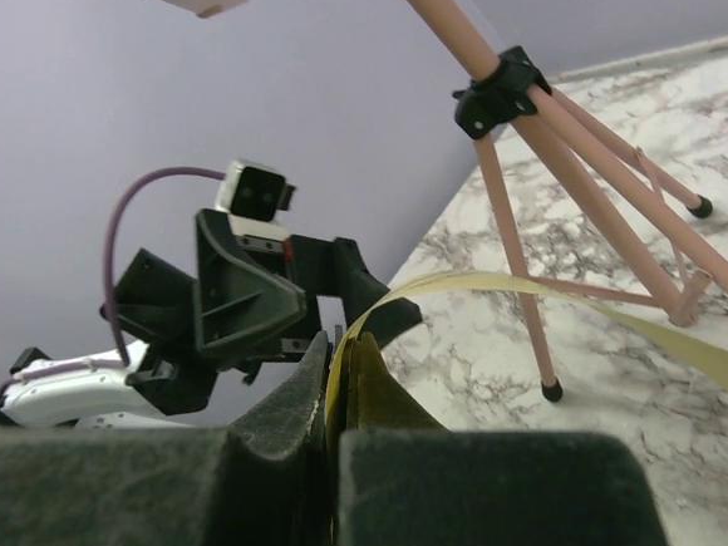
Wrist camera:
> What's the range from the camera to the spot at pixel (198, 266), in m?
0.313
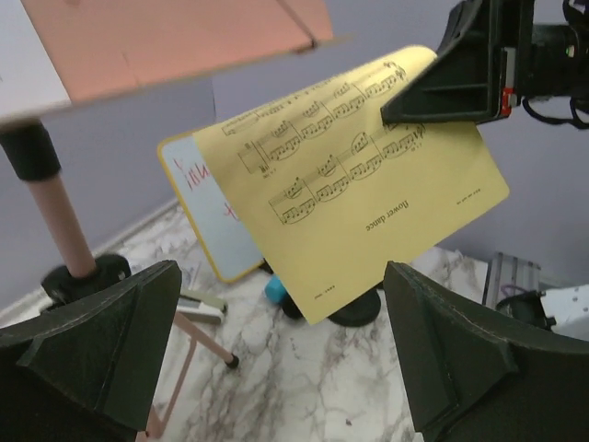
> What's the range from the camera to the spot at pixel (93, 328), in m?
0.086
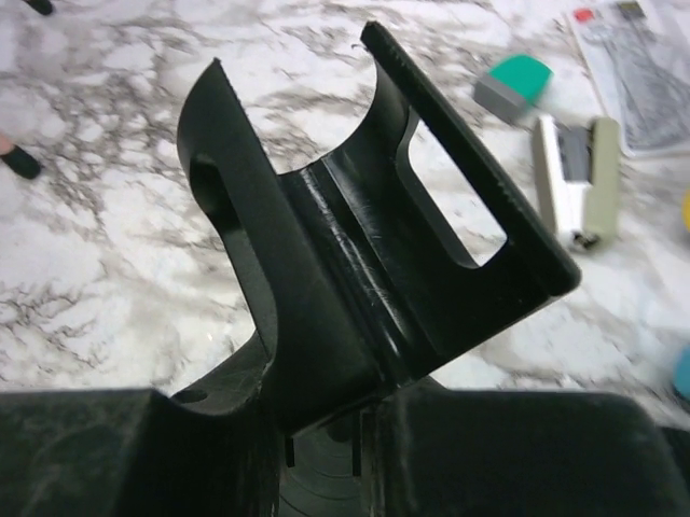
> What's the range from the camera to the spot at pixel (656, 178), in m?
0.304
